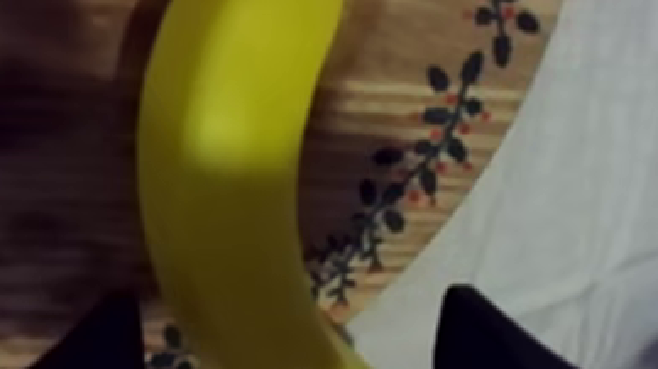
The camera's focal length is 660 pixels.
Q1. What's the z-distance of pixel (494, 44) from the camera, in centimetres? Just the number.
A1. 16.8

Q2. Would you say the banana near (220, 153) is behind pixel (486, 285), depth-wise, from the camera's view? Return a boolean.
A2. False

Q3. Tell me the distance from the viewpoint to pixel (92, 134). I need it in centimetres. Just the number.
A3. 14.6

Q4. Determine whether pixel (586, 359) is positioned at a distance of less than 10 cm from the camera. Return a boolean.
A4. False

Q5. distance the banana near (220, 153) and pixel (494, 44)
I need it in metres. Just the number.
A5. 0.085

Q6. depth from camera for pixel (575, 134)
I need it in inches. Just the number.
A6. 8.4

